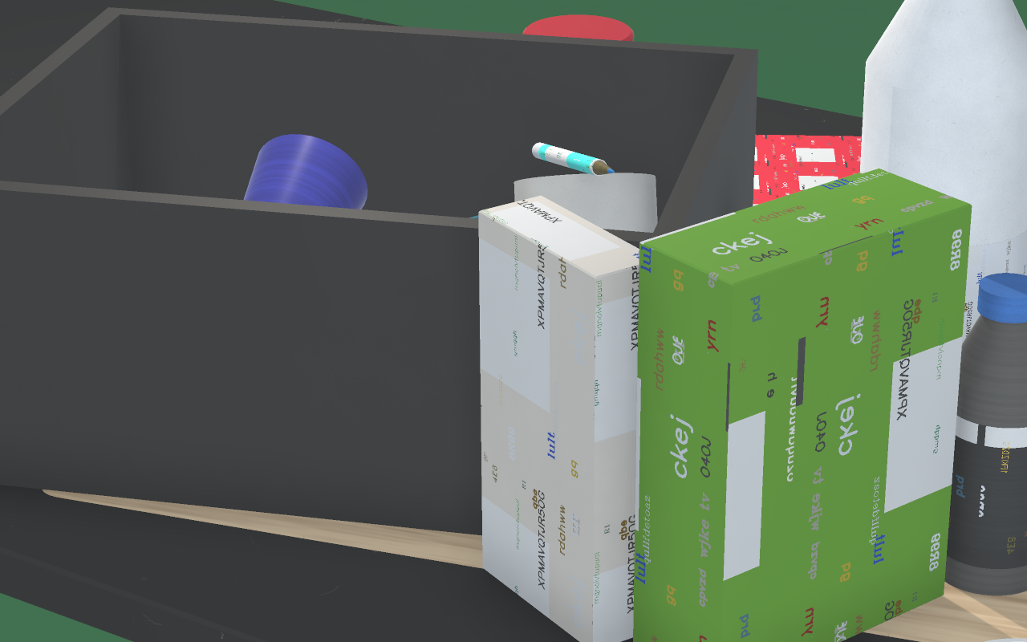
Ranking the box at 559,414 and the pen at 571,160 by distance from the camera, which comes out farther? My answer is the pen.
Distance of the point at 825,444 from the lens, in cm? Somewhere near 118 cm.
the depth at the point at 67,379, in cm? Approximately 135 cm.
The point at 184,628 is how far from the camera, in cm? I'd say 127 cm.
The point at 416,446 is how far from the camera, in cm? The camera is 132 cm from the point at 416,446.
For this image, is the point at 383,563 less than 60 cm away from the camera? no
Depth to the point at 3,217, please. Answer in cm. Its depth is about 132 cm.
